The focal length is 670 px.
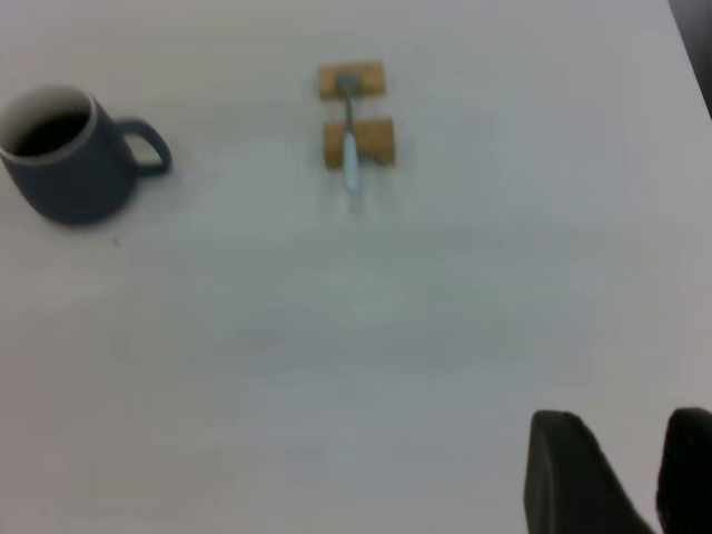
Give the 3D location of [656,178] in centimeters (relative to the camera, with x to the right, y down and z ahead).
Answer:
(26.4, -8.1, 58.7)

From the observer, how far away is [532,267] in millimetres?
545

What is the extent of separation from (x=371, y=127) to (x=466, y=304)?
0.174 meters

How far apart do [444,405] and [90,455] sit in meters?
0.252

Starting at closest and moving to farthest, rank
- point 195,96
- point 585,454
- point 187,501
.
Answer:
point 585,454, point 187,501, point 195,96

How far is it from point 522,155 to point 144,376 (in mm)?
368

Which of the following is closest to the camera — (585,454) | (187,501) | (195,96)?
(585,454)

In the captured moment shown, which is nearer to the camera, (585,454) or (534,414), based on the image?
(585,454)

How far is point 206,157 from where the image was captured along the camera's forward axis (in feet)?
1.987

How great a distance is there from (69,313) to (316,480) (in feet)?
0.770

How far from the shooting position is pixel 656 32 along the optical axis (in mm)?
674

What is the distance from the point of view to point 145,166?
1.953 ft

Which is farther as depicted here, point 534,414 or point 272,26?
point 272,26

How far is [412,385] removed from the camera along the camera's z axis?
49.7 centimetres

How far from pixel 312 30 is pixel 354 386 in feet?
1.238

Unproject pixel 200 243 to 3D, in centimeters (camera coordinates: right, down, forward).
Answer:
(-12.4, -2.5, 56.2)

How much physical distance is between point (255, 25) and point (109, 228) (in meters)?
0.265

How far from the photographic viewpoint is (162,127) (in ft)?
2.043

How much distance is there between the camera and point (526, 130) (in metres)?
0.615

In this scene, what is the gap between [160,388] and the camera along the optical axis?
1.641 feet

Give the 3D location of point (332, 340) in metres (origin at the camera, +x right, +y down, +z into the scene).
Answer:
(-0.014, 0.052, 0.516)

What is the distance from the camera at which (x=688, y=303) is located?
1.728 feet

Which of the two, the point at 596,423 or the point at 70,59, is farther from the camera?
the point at 70,59
